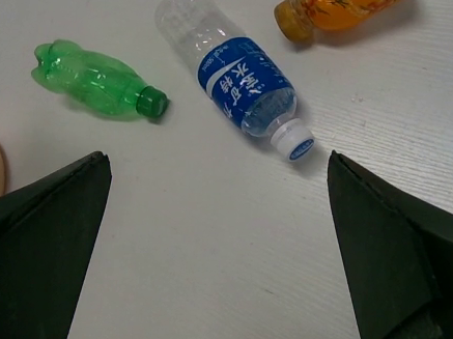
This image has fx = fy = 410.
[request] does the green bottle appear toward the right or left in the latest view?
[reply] left
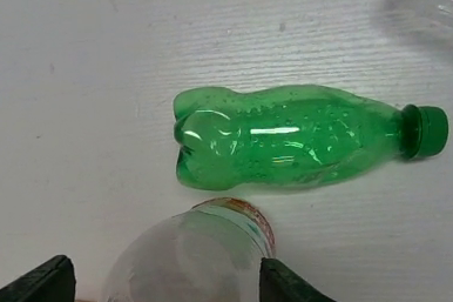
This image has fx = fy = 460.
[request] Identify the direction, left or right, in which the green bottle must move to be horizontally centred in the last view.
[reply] left
